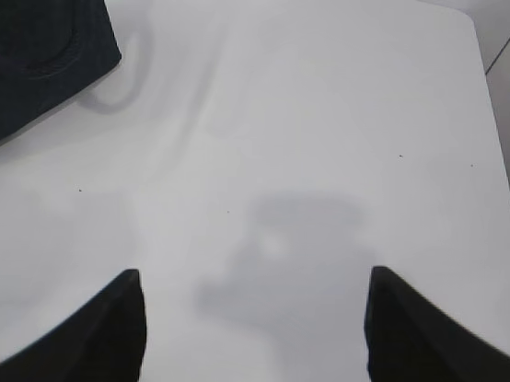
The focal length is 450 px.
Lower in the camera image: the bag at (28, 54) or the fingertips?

The fingertips.

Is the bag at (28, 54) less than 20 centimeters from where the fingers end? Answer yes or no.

No.

